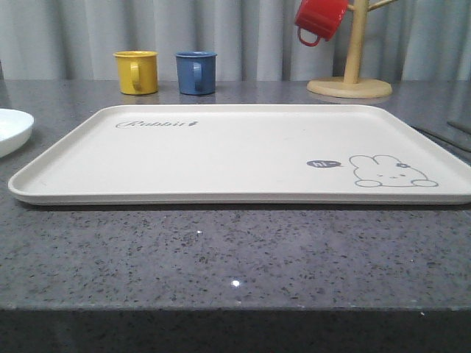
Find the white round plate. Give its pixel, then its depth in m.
(15, 126), 0.450 m
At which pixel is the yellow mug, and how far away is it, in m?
(137, 70), 0.605 m
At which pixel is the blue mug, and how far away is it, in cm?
(196, 69), 60.5 cm
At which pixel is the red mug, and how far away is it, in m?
(324, 18), 0.605 m
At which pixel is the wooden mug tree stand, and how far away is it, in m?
(352, 86), 0.663 m
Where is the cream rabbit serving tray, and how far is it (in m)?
(417, 167), 0.343 m
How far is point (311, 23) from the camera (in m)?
0.613
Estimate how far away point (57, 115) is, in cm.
80.9
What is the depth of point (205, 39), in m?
0.808
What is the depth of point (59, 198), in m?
0.265
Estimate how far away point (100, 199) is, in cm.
26.4
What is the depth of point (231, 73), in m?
0.766
